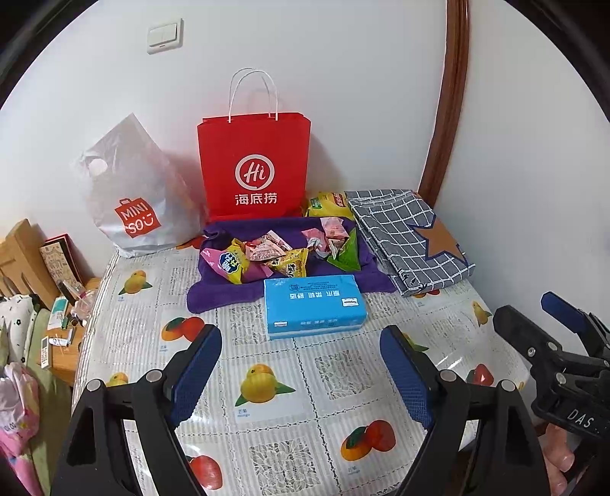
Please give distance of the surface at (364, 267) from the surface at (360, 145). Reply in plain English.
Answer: distance from the surface at (364, 267) to the surface at (360, 145) is roughly 35.8 centimetres
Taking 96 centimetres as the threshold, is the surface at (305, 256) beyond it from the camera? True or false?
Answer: false
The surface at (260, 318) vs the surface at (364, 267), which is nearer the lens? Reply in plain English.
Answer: Between the surface at (260, 318) and the surface at (364, 267), the one more in the foreground is the surface at (260, 318).
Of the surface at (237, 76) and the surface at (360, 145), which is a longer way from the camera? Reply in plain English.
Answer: Between the surface at (360, 145) and the surface at (237, 76), the one that lies farther from the camera is the surface at (360, 145).
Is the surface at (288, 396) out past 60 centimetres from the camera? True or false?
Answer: false
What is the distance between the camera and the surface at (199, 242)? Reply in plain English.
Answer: In this image, the depth of the surface at (199, 242) is roughly 52.4 centimetres.
